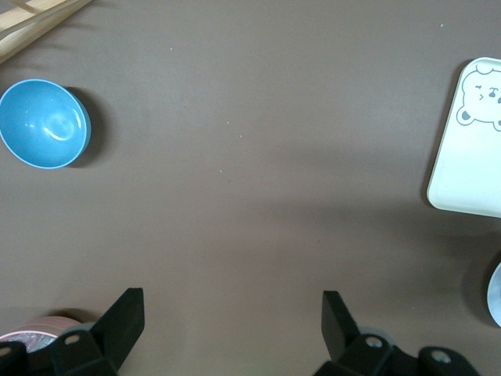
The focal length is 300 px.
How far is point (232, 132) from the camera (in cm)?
52.7
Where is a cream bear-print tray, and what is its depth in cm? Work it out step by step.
Location: (465, 182)
Endpoints: (464, 69), (464, 211)
Span in the image = 211 - 69 = 142 px
Real span ≈ 25.7 cm
Distance = focal length · real span / span in the image = 300 · 25.7 / 142 = 54.3 cm
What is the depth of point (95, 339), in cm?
10.8
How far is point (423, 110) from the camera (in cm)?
53.1
